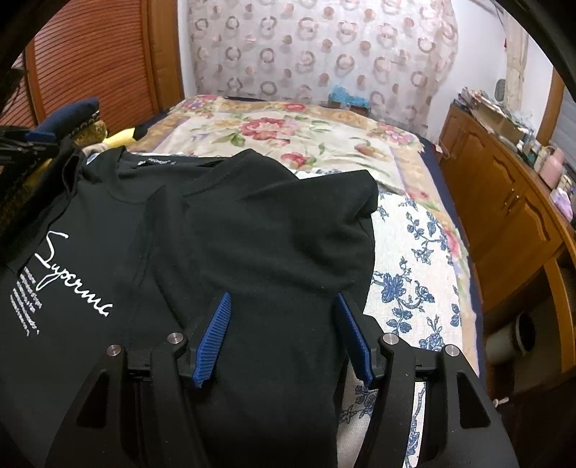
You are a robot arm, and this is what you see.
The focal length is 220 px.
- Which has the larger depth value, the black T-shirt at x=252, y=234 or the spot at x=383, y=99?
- The spot at x=383, y=99
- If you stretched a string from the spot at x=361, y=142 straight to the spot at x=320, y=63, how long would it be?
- 1.089 m
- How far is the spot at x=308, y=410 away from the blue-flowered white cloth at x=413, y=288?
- 0.105 m
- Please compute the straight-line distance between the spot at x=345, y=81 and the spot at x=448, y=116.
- 0.944 m
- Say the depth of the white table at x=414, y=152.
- Not in this picture
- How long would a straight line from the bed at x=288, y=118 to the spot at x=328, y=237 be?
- 1.038 m
